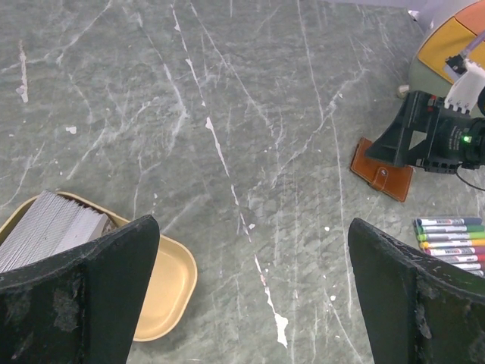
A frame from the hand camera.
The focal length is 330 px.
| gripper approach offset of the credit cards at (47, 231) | 7.4 centimeters. |
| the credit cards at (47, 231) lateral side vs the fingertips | Left. |
